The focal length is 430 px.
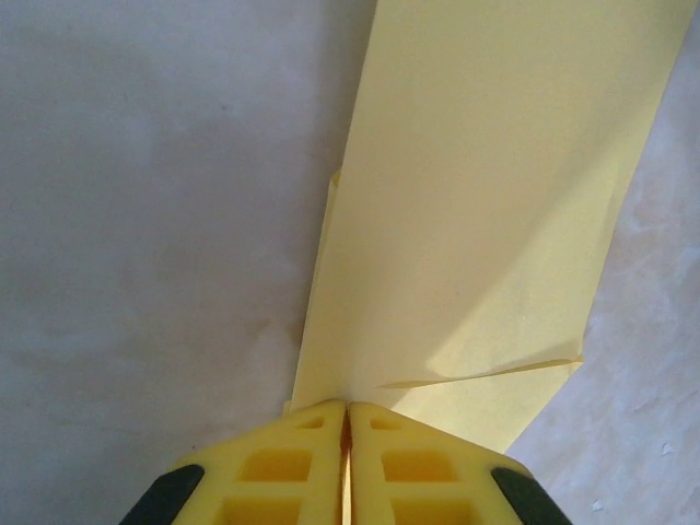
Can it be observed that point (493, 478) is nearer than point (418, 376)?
Yes

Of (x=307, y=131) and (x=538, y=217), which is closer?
(x=307, y=131)

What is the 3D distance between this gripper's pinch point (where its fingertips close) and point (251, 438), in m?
0.027

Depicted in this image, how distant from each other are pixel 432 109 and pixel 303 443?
6.4 cm

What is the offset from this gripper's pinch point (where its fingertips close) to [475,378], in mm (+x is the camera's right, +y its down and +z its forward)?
(33, -6, 15)

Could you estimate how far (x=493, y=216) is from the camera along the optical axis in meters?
0.096

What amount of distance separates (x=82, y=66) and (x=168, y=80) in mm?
10

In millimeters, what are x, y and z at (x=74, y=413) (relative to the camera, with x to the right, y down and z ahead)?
(-42, 23, 67)

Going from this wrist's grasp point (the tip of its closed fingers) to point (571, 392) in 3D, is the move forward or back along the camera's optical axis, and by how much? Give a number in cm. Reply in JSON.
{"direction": "forward", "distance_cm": 4.6}

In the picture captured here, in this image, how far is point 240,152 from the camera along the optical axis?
68 millimetres

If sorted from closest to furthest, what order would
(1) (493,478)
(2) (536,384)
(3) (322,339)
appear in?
(1) (493,478)
(3) (322,339)
(2) (536,384)

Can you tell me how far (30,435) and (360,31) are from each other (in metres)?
0.082

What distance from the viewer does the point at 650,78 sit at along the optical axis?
11.0 centimetres

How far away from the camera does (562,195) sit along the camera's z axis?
10.5 cm

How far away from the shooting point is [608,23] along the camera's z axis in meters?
0.096

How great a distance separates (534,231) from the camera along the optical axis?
0.104m

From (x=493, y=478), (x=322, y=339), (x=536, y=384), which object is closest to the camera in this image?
(x=493, y=478)

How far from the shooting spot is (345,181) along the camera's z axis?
7.7cm

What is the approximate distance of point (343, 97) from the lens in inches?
2.88

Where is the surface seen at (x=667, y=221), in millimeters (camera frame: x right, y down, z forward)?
(106, -15, 139)

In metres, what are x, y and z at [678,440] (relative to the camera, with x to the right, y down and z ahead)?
(0.161, 0.083, 0.204)

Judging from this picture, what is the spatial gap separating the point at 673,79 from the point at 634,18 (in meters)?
0.029

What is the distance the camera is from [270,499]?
58 mm

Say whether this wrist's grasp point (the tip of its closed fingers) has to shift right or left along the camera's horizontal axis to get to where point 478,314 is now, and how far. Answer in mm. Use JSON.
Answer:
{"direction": "right", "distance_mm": 32}

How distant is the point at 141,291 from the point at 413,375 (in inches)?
2.40

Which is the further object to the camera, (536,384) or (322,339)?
(536,384)
